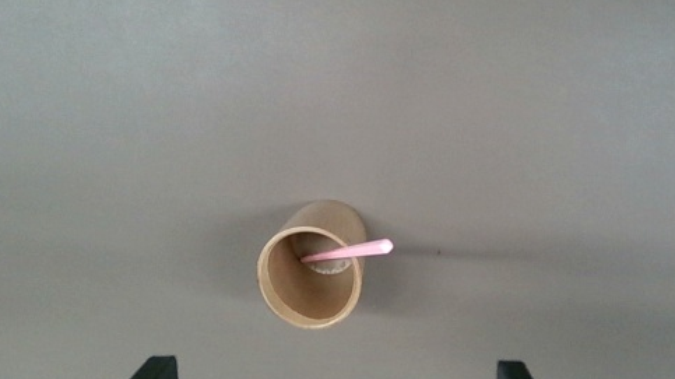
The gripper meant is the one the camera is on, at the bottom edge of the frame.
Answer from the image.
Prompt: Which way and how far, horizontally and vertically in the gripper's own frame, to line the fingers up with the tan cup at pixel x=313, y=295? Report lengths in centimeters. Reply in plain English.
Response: Shift 4.3 centimetres left and 8.2 centimetres down.

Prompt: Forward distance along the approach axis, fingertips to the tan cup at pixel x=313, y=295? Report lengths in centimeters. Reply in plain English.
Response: 30.6 centimetres more.

